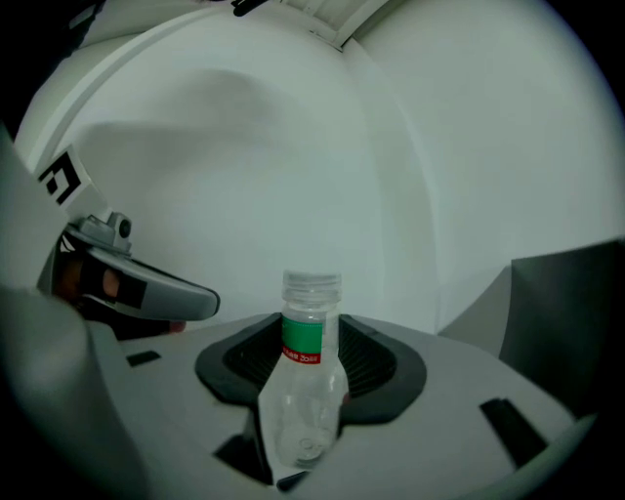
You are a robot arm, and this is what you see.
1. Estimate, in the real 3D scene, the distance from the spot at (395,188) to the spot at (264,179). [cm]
36.3
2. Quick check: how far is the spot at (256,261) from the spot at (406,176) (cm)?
44.6
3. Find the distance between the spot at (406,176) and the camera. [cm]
35.8
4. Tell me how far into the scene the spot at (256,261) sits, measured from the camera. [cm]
24.7
